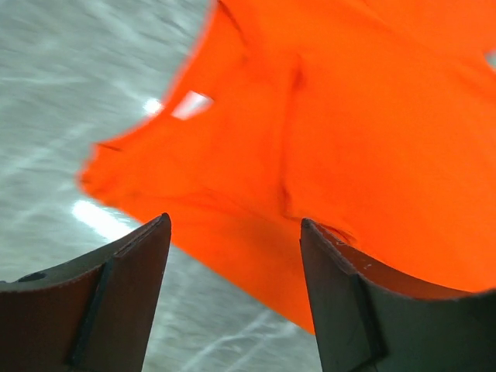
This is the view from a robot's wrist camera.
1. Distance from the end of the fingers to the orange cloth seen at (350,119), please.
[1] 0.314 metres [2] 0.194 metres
[2] 0.194 metres
